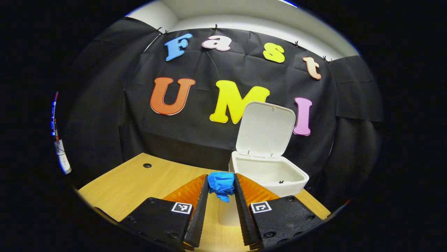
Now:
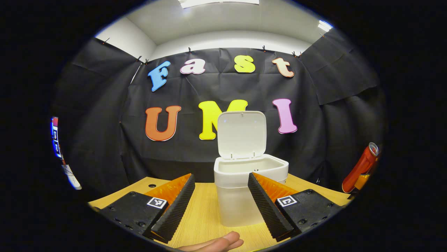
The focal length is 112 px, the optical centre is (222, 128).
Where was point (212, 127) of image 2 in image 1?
[226, 109]
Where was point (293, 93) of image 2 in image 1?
[316, 96]
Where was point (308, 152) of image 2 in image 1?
[311, 158]
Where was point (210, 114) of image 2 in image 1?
[227, 95]
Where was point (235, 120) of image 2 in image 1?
[264, 114]
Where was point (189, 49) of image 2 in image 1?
[216, 26]
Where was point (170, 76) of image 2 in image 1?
[189, 48]
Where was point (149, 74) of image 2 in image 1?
[166, 44]
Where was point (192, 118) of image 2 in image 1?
[206, 95]
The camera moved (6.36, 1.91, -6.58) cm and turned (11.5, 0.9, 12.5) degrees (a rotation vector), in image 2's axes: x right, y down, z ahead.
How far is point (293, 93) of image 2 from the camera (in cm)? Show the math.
In image 1: (316, 96)
Lens distortion: too large to triangulate
Depth by eye ≈ 71.8 cm
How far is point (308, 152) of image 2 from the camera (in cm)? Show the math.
In image 1: (311, 158)
Lens distortion: too large to triangulate
Depth by eye ≈ 67.0 cm
